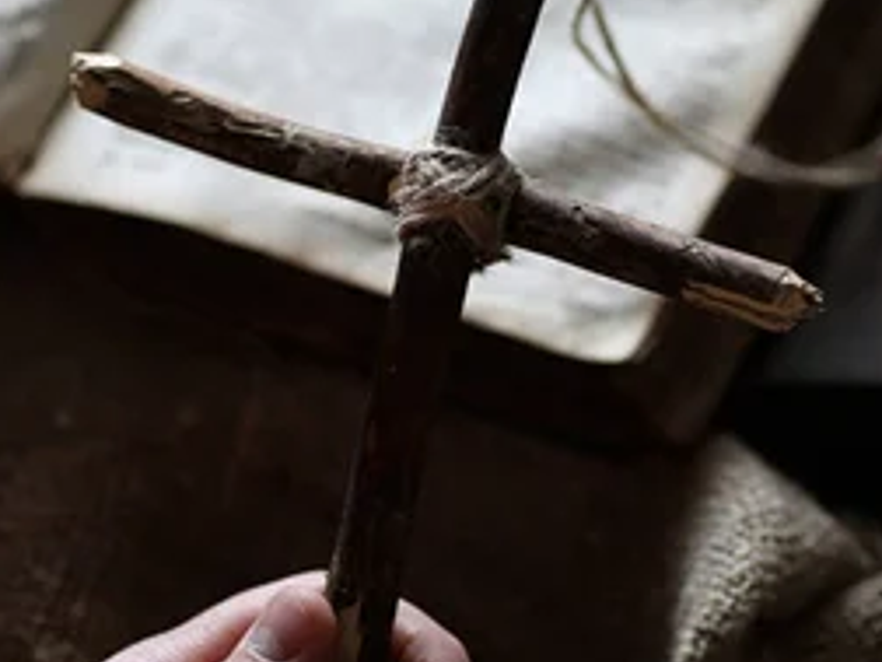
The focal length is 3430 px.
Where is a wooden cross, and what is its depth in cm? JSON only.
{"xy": [453, 197], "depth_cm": 62.1}
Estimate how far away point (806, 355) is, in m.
0.80
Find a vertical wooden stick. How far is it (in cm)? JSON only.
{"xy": [435, 253], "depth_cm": 62.8}
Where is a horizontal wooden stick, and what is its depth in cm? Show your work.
Position in the image: (383, 169)
Endpoints: (75, 78), (817, 309)
Span in the image = sqrt((817 - 75)^2 + (309 - 78)^2) = 777 px
True span ≈ 14.2 cm
Depth = focal length * true span / span in the image = 3430 * 14.2 / 777 = 62.7 cm
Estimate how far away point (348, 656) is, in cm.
67.4
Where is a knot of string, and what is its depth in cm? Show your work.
Position in the image: (456, 201)
Endpoints: (393, 183), (509, 211)
Span in the image = sqrt((509 - 393)^2 + (211 - 183)^2) = 119 px
True span ≈ 2.2 cm
Depth = focal length * true span / span in the image = 3430 * 2.2 / 119 = 63.4 cm
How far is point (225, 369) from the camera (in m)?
0.79
